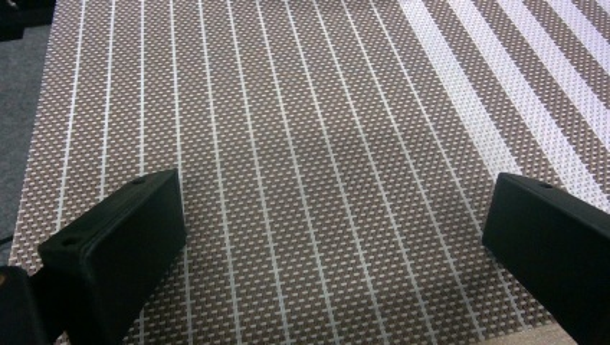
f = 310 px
Between the spot at pixel column 133, row 207 and the spot at pixel column 263, row 145, the greater distance from the camera belongs to the spot at pixel column 263, row 145.
The real-world distance between the spot at pixel column 517, row 45 and the spot at pixel column 592, row 143 is approximately 5 centimeters.
The extra depth of the spot at pixel column 584, row 94 over the spot at pixel column 531, row 223 is 5 centimeters.
The distance between the lens and the spot at pixel column 517, row 45 is 13 centimeters.
The depth of the spot at pixel column 245, row 61 is 13 centimeters.
From where the picture was taken, the spot at pixel column 592, row 143 is about 11 centimeters away.
The distance from the spot at pixel column 133, row 207 to the spot at pixel column 584, row 94 is 16 centimeters.
